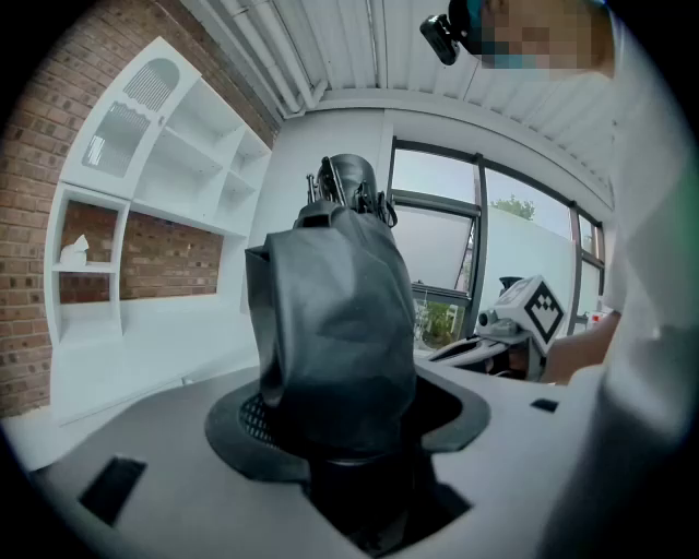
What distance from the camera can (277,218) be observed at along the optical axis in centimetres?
128.8

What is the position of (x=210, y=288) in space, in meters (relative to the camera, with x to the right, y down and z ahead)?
(-1.048, 0.072, 1.019)

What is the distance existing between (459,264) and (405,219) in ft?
2.330

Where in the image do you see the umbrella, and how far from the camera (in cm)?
(339, 326), 6.4 cm

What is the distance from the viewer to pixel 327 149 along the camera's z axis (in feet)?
4.103

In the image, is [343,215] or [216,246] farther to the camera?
[216,246]

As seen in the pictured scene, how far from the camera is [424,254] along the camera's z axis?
5.061 feet

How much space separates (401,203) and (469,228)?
76.2cm

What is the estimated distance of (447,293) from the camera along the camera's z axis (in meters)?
1.324

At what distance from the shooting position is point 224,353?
511 millimetres

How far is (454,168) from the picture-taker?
4.558 ft

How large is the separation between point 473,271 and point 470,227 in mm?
486

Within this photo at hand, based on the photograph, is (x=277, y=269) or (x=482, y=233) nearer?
(x=277, y=269)

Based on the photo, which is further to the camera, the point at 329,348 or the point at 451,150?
the point at 451,150

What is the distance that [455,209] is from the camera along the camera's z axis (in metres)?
1.334

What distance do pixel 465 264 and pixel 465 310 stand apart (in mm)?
462

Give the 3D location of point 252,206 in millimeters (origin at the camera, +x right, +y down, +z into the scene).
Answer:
(-645, -483, 952)

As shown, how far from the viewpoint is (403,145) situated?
56.86 inches

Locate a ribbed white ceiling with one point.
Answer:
[327, 55]
